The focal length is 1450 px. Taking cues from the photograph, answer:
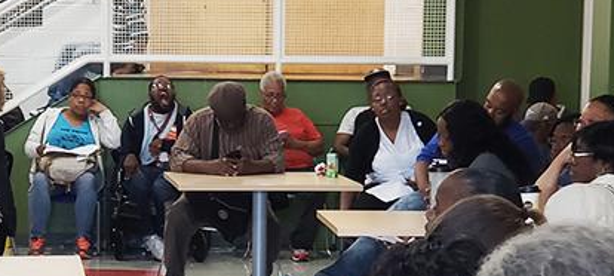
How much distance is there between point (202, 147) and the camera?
8.02 metres

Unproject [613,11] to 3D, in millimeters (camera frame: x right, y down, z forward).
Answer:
(1961, -812, 9484)

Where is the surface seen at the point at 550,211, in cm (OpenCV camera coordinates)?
(72, 22, 437)

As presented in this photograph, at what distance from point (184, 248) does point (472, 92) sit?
4.93 meters

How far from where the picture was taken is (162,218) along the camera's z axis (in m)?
9.53

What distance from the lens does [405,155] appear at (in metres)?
8.76

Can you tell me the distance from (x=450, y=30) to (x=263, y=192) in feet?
11.5

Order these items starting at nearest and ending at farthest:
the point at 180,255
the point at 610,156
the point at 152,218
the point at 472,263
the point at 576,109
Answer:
1. the point at 472,263
2. the point at 610,156
3. the point at 180,255
4. the point at 152,218
5. the point at 576,109

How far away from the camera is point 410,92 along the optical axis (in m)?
10.4

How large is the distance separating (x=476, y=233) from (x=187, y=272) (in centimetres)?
613

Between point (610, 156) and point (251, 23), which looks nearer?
point (610, 156)

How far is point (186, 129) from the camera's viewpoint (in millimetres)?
8066

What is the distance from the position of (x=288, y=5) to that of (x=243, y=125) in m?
2.45

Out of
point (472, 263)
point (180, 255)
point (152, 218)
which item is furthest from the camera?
point (152, 218)

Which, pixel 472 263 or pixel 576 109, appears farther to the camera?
pixel 576 109

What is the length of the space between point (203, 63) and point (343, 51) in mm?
997

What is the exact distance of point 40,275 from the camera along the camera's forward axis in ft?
13.5

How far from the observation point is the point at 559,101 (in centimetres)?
1230

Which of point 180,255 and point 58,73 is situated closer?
point 180,255

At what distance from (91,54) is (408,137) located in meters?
2.64

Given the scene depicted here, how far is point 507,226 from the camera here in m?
3.00

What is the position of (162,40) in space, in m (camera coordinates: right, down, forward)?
(-1.02, -0.68, 10.18)

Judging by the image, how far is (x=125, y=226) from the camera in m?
9.54
